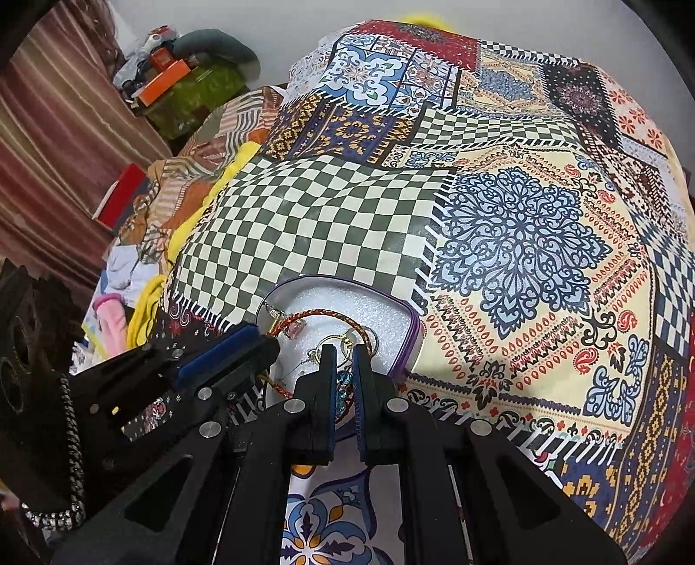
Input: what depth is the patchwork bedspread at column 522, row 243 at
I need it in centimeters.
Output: 14.2 cm
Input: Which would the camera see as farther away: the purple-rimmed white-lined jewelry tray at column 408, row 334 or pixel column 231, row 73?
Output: pixel column 231, row 73
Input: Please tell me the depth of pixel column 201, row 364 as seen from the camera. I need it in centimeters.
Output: 12.4 cm
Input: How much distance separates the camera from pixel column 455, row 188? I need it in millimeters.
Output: 175 mm
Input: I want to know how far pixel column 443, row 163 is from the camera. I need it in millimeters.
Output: 215 mm
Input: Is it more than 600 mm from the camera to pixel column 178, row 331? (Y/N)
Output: N
